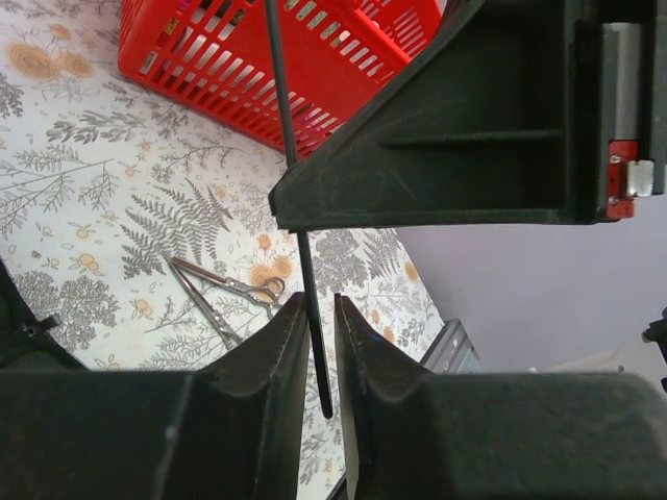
far object the spot at pixel (23,273) vs the spot at pixel (216,95)	the spot at pixel (216,95)
Euclidean distance the spot at pixel (441,143) to the spot at pixel (23,273)	0.33 meters
the spot at pixel (539,464)/the spot at pixel (600,271) closer to camera	the spot at pixel (539,464)
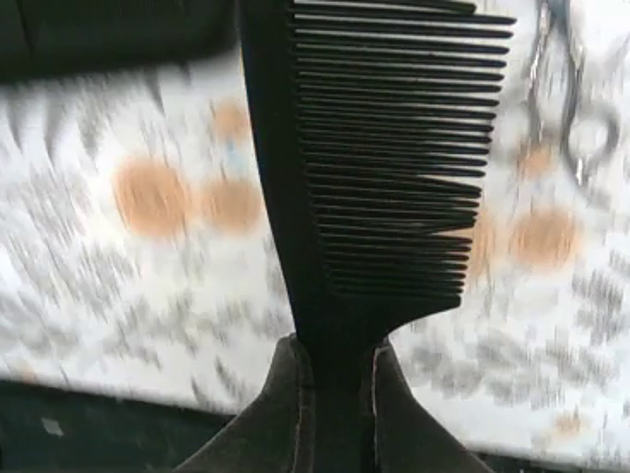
Euclidean distance the spot at pixel (9,83) to the spot at pixel (384,434)	0.29 meters
the spot at pixel (9,83)/the spot at pixel (613,2) closer to camera	the spot at pixel (613,2)
